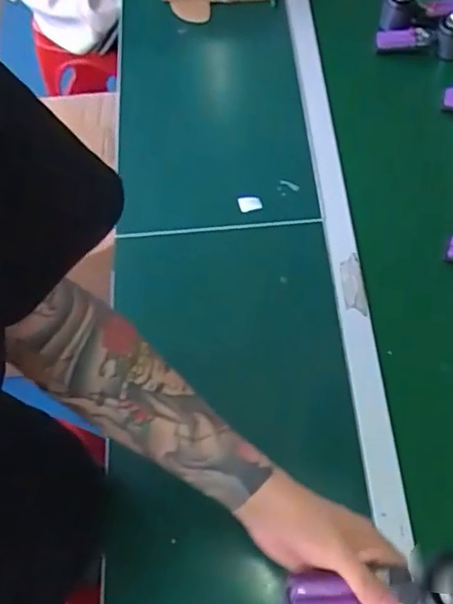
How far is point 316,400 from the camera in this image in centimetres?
83.7

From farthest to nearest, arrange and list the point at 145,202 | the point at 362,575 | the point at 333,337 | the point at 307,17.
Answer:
the point at 145,202
the point at 307,17
the point at 333,337
the point at 362,575

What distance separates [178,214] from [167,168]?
97 mm

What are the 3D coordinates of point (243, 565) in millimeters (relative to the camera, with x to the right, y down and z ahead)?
(22, 344, 716)

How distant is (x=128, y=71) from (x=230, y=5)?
0.747 feet

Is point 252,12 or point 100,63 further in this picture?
point 100,63

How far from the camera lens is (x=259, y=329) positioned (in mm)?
823

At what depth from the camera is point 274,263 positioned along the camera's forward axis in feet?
2.601

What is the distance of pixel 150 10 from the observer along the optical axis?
1.105 metres

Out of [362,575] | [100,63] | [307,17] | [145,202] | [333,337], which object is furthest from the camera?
[100,63]

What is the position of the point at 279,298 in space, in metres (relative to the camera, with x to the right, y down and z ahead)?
(0.076, -0.003, 0.794)

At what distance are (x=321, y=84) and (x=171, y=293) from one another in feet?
1.497

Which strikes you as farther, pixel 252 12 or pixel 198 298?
pixel 252 12

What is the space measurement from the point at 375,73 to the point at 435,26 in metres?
0.122

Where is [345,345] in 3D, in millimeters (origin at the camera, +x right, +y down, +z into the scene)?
(160, 59, 742)

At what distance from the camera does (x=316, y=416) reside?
33.18 inches

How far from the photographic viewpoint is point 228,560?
0.700 m

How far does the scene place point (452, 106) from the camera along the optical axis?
92.1cm

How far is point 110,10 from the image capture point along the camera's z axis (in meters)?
1.400

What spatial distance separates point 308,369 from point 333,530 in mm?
411

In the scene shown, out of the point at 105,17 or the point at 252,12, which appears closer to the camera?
the point at 252,12

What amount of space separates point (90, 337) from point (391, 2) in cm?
87.0

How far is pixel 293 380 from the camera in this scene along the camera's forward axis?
2.753 ft
